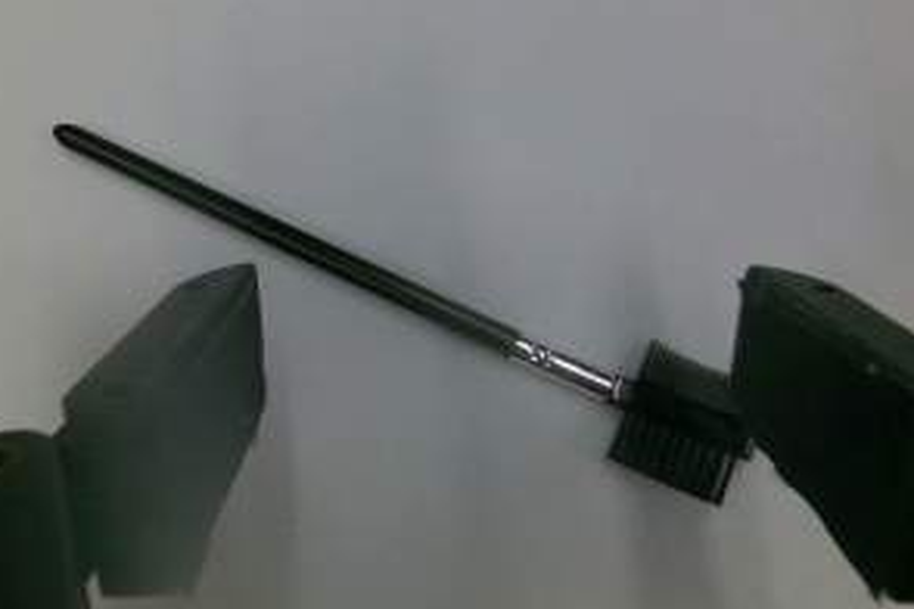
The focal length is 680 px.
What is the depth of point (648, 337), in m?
0.136
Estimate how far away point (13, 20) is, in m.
0.163
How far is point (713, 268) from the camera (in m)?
0.136
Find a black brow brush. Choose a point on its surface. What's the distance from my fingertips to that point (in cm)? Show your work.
Where the fingertips would meet: pixel (490, 301), depth ≈ 11.2 cm
Black brow brush: pixel (682, 439), depth ≈ 13.1 cm
Ahead = object depth − fingertip depth = 13.1 − 11.2 = 1.9 cm
Right of the fingertips ≈ 3.9 cm
Down from the fingertips ≈ 2.8 cm
Total distance = √(ahead² + right² + down²) = √(1.9² + 3.9² + 2.8²) = 5.2 cm
